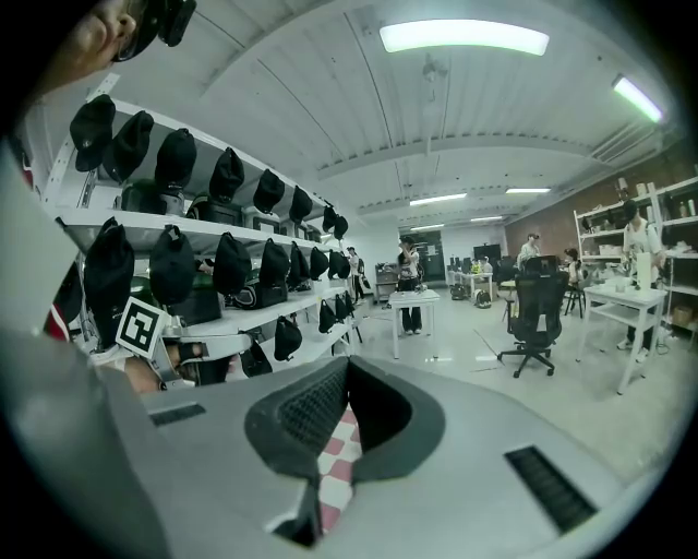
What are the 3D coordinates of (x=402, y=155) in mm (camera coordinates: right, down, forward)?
(747, -1683, 1907)

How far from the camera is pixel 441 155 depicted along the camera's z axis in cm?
207.0

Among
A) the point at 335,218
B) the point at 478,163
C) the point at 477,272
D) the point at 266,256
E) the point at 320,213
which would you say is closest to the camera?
the point at 266,256

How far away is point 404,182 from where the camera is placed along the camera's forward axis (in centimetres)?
301.4

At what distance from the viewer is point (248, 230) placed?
0.695 m

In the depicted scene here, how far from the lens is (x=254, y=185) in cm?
91.8

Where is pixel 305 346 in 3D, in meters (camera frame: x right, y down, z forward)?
(-0.349, 0.562, 1.256)

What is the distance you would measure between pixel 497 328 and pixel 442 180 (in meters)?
2.995

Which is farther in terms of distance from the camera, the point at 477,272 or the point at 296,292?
the point at 477,272

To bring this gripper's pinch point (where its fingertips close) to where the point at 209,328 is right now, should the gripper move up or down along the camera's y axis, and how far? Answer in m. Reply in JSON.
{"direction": "down", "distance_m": 0.147}

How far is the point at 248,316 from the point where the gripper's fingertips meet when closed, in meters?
0.800

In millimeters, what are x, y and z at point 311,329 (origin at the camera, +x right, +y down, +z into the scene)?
(-401, 554, 1693)

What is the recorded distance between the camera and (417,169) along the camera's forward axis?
252.5cm

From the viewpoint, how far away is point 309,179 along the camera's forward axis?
2428 mm

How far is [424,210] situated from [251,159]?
4.644 metres

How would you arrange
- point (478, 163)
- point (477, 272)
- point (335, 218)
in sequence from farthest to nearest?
1. point (477, 272)
2. point (478, 163)
3. point (335, 218)

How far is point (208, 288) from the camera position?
2.139 ft

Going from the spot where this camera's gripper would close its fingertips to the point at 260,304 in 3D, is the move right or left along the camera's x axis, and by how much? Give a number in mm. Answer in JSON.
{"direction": "left", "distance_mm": 515}

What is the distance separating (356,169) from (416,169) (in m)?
1.194

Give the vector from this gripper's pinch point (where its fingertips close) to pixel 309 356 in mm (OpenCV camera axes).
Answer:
(-276, 511, 984)

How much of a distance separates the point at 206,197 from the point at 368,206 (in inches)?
157.04

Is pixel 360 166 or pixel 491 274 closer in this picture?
pixel 360 166

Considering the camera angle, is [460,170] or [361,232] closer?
[460,170]

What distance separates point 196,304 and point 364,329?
9.572 ft

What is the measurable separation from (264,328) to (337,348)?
1074mm

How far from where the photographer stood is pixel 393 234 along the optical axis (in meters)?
4.646

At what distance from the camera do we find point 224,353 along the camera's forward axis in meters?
0.183
